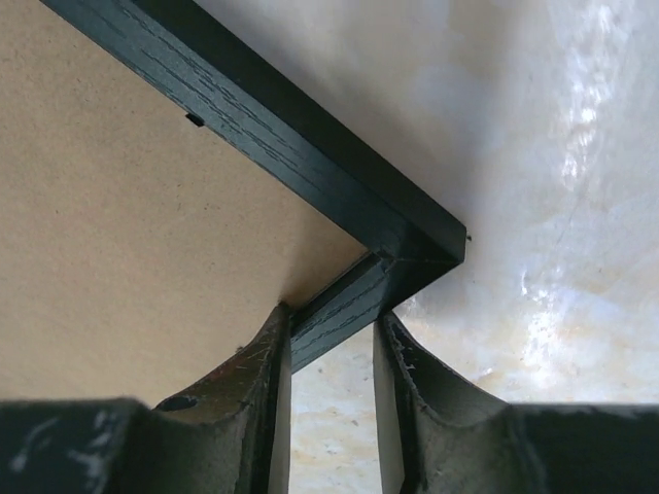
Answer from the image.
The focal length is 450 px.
- Estimate depth: the surface at (0, 311). Report lengths in cm. No need to be exact.
- The z-distance from the camera to the surface at (0, 311) is 21 cm.
- Tell me how far into the scene the surface at (249, 170) sits, measured from the camera. Report lengths in cm. No need to be exact.
- The camera sees the surface at (249, 170) at a depth of 12 cm.
- please estimate depth for the surface at (249, 271)
Report lengths in cm. No need to be exact.
- The distance between the lens and the surface at (249, 271) is 15 cm.
- What's the z-distance of the surface at (89, 116) from the camera? Report lengths in cm. No need to be exact.
- From where the picture was taken, the surface at (89, 116) is about 12 cm away.
- Is the surface at (411, 207) more in the foreground than the surface at (77, 288)?
- yep
